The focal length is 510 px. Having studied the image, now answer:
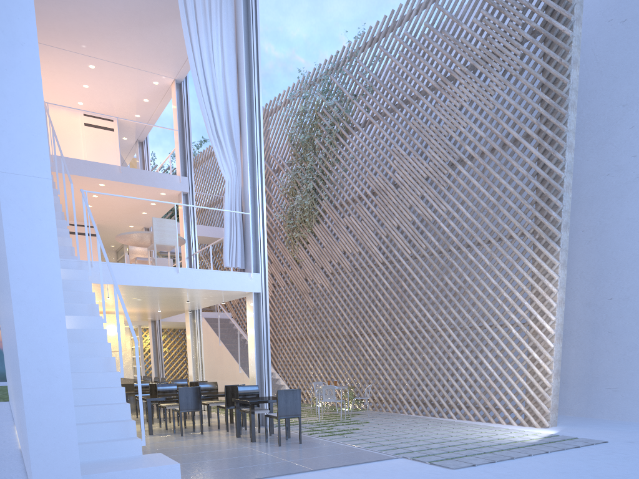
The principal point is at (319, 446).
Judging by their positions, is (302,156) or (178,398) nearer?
(178,398)

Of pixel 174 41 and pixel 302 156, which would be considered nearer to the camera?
pixel 174 41

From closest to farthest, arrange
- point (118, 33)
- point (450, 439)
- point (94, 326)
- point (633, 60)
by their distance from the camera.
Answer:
point (94, 326)
point (450, 439)
point (633, 60)
point (118, 33)

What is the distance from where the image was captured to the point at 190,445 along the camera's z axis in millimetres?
3869

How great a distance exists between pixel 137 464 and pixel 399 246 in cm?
408

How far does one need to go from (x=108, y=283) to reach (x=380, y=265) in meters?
3.03

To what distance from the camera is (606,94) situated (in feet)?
15.4

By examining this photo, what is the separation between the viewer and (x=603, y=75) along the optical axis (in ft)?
15.5

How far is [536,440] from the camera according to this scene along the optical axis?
3819 mm

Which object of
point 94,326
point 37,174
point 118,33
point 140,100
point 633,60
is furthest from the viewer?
point 140,100

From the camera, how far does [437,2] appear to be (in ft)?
16.0

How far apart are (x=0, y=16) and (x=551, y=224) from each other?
394 cm

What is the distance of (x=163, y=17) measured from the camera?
4.69m

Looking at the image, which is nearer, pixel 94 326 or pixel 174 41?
pixel 94 326

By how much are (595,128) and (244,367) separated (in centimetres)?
490

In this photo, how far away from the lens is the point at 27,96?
2.02m

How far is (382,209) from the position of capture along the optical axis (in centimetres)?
564

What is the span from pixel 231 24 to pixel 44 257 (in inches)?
139

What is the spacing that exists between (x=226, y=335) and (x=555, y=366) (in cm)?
513

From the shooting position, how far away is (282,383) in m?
7.55

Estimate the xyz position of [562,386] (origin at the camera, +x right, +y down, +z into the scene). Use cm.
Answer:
(255, -62, 538)

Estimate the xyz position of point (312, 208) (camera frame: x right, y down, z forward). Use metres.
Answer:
(-0.08, -3.03, 6.55)

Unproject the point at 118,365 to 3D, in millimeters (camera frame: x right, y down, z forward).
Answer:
(-3669, -1476, 9389)
